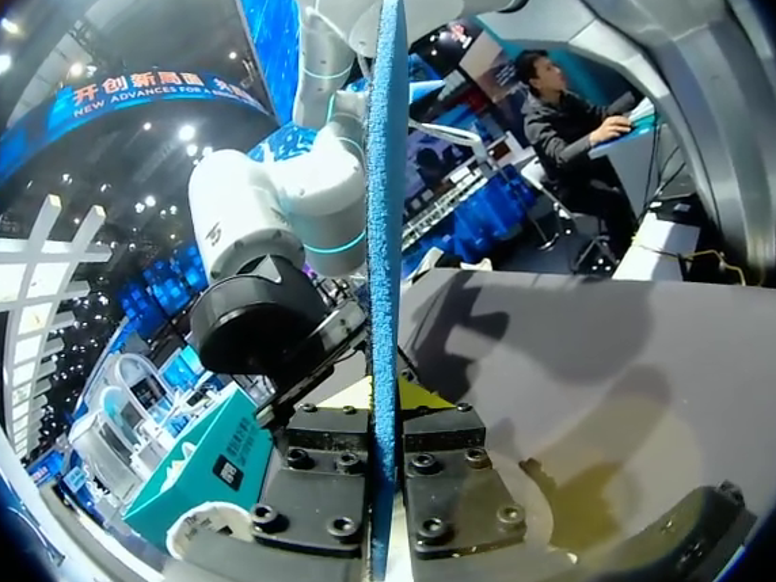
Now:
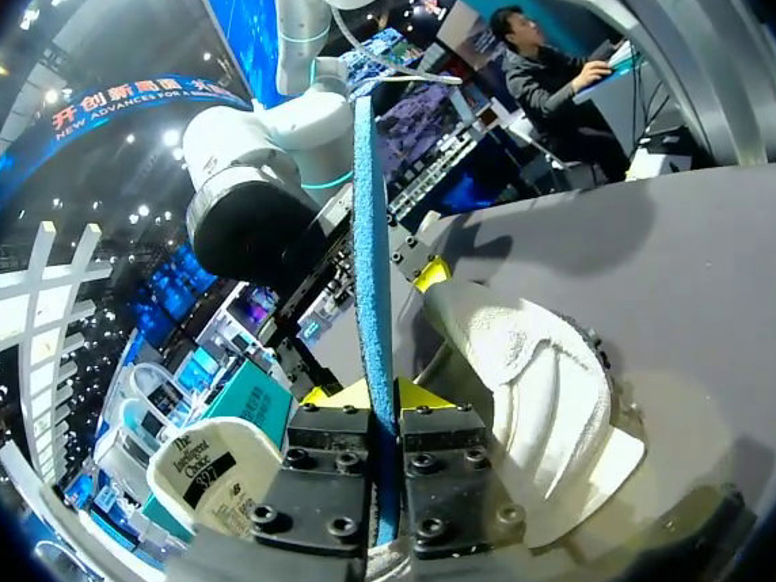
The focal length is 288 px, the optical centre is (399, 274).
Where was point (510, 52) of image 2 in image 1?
[532, 95]
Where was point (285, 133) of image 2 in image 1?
[293, 198]
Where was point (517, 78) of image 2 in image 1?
[535, 123]
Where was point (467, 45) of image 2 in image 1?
[488, 76]
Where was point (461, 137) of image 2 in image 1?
[473, 171]
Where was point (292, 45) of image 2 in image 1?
[312, 79]
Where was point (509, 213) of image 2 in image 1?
[510, 285]
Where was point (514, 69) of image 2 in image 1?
[534, 114]
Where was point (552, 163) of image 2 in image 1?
[560, 211]
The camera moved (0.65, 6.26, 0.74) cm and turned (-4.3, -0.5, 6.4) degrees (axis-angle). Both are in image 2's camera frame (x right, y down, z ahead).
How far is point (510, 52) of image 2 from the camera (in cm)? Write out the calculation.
Same point in image 1: (532, 95)
Lens distortion: too large to triangulate
Depth: about 100.1 cm
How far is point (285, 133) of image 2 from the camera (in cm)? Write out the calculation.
Same point in image 1: (293, 198)
Lens distortion: too large to triangulate
Depth: about 26.6 cm
